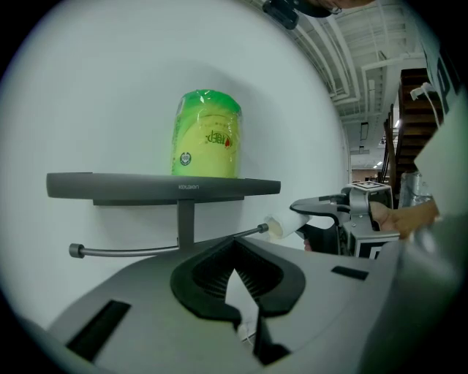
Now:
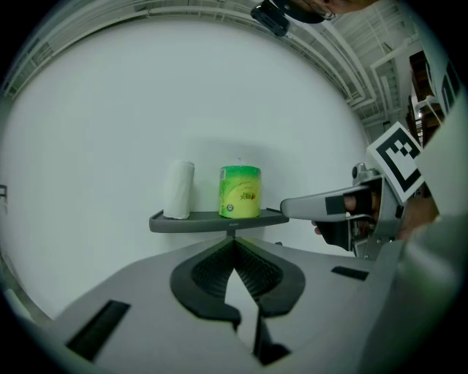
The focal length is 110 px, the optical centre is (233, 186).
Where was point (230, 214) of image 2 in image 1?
[185, 170]
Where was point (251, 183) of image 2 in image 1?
[226, 119]
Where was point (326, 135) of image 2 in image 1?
[312, 112]
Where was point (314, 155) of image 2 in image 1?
[300, 126]
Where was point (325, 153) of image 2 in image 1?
[310, 129]
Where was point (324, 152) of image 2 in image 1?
[309, 127]
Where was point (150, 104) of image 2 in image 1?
out of view
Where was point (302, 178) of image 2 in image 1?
[287, 147]
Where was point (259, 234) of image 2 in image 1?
[233, 212]
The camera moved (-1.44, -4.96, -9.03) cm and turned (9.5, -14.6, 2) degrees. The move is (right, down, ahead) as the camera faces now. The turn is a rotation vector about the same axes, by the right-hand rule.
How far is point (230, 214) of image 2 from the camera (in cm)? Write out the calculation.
In image 1: (185, 170)
Lens distortion: small
With the camera's turn undone = (185, 170) rotated by (-9.5, 14.6, -2) degrees = (216, 190)
Shift in y = 190 - 214 = -24 px
Pixels from centre = 190 - 186 = 4 px
Depth = (focal length × move down - pixels from centre × move ahead) / shift = (110 × (-4.96) - 4 × (-9.03)) / (-24) = (-545.6 - (-36.12)) / (-24) = -509.48 / (-24) = 21.2 cm
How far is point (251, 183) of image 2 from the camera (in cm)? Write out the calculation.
In image 1: (226, 119)
Lens distortion: too large to triangulate
Estimated depth ≈ 21.0 cm
